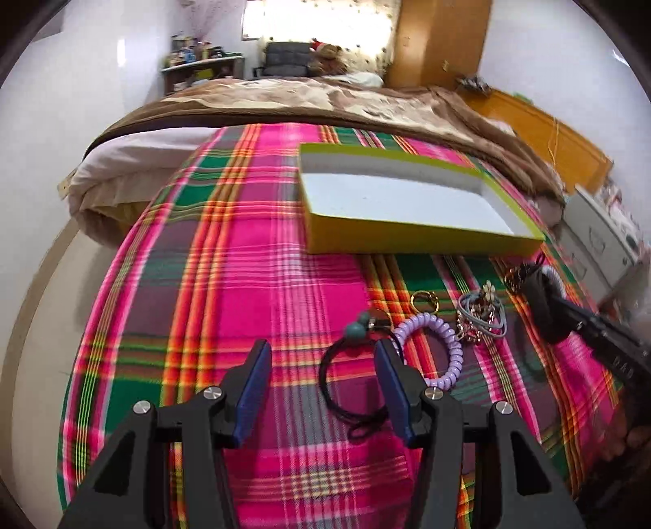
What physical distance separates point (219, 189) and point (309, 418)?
22.4 centimetres

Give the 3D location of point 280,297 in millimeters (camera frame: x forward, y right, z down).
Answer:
(158, -26, 11)

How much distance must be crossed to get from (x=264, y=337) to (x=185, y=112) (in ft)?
2.086

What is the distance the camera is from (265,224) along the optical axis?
0.658 ft

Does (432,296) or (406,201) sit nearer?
(432,296)

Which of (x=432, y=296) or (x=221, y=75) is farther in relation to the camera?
(x=221, y=75)

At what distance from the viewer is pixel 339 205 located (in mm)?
228

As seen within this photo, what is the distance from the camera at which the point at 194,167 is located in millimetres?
256

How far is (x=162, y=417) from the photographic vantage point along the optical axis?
0.061m

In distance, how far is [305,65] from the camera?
172.0 cm

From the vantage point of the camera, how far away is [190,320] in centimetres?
13.7

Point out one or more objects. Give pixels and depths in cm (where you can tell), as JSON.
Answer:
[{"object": "purple coil bracelet", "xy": [442, 346]}, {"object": "gold ring", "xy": [425, 301]}, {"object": "yellow-green box", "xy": [423, 240], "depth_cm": 18.5}, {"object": "plaid cloth", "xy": [244, 285], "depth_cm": 16.0}]

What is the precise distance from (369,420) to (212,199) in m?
0.224

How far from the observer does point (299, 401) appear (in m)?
0.118

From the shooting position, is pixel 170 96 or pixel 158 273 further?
pixel 170 96

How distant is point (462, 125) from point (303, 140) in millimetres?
1297

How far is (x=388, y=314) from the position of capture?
0.160 m

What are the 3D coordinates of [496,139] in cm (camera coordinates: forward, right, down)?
(82.5, 82.7, -66.3)
